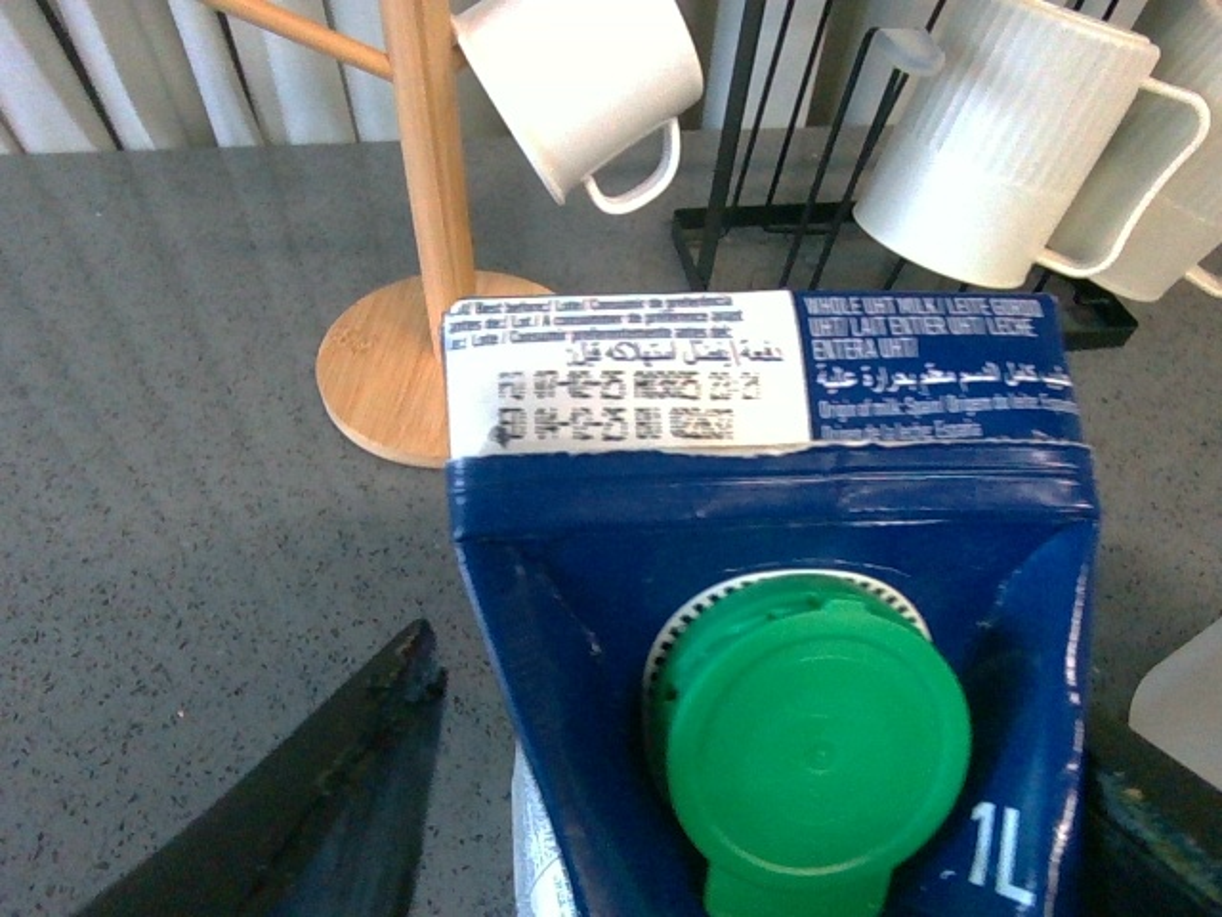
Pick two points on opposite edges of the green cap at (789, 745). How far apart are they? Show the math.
Physical size ~ 3.0 cm
Edges: (646, 745), (970, 745)
Size in the image = 970 - 646 = 324 px
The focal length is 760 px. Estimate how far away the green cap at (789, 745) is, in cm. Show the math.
Depth = focal length * physical size / size in the image = 760 * 3.0 / 324 = 7.0 cm
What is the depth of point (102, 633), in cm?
26.4
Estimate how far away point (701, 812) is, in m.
0.07
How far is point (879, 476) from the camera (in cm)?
7.2
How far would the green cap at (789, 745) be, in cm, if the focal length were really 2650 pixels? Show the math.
Depth = focal length * physical size / size in the image = 2650 * 3.0 / 324 = 24.5 cm
